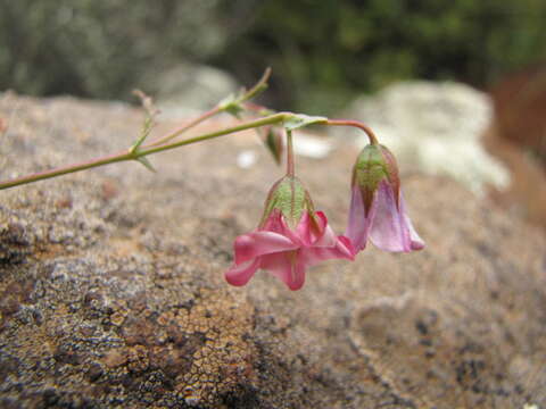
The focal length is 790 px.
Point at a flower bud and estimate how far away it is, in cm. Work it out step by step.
Location: (379, 205)
Edge pixels: (367, 145), (388, 250)
Span in the image = √((388 − 367)² + (250 − 145)²) = 107 px
True span ≈ 1.0 cm
Distance = focal length × true span / span in the image = 790 × 1.0 / 107 = 7.4 cm
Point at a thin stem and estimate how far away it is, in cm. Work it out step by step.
Location: (218, 133)
Edge pixels: (0, 185), (291, 115)
Span in the image = √((291 − 0)² + (185 − 115)²) = 299 px
True span ≈ 2.9 cm
Distance = focal length × true span / span in the image = 790 × 2.9 / 299 = 7.7 cm
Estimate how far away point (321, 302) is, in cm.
9.3
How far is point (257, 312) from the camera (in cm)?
8.5
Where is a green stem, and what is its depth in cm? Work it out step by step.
Location: (216, 110)
Edge pixels: (146, 145), (270, 75)
Span in the image = √((270 − 146)² + (145 − 75)²) = 142 px
True span ≈ 1.5 cm
Distance = focal length × true span / span in the image = 790 × 1.5 / 142 = 8.3 cm
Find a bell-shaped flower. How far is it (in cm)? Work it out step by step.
Location: (287, 239)
Edge pixels: (226, 280), (323, 214)
Span in the image = √((323 − 226)² + (280 − 214)²) = 117 px
True span ≈ 1.1 cm
Distance = focal length × true span / span in the image = 790 × 1.1 / 117 = 7.4 cm
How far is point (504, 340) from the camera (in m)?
0.100
